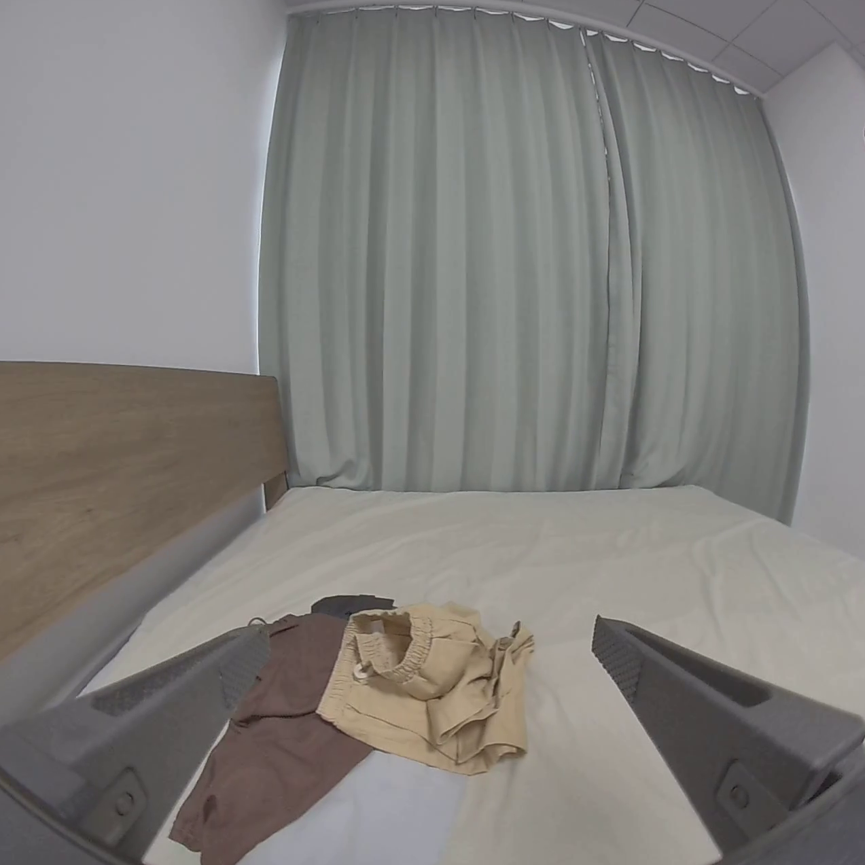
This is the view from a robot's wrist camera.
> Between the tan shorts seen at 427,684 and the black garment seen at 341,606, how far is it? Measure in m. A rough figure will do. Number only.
0.25
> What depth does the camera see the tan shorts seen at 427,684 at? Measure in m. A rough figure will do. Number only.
0.38
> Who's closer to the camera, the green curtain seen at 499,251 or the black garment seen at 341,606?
black garment
